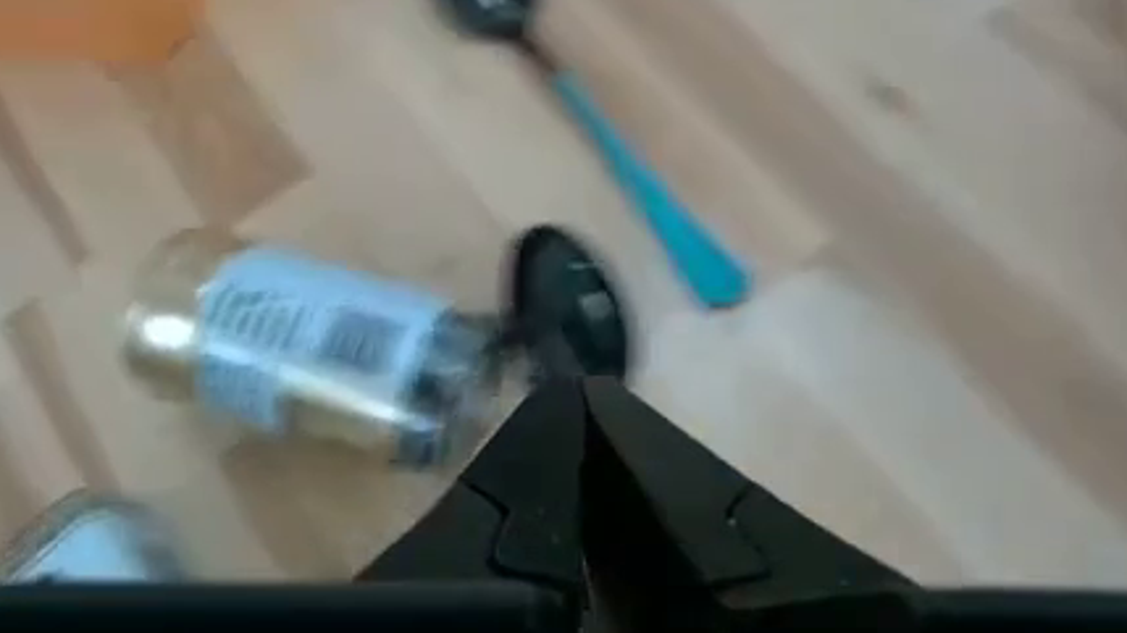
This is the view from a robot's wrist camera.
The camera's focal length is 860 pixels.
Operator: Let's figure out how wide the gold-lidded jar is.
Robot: Around 54 millimetres
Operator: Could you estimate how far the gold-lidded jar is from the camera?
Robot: Around 253 millimetres
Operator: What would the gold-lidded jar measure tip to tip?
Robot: Around 116 millimetres
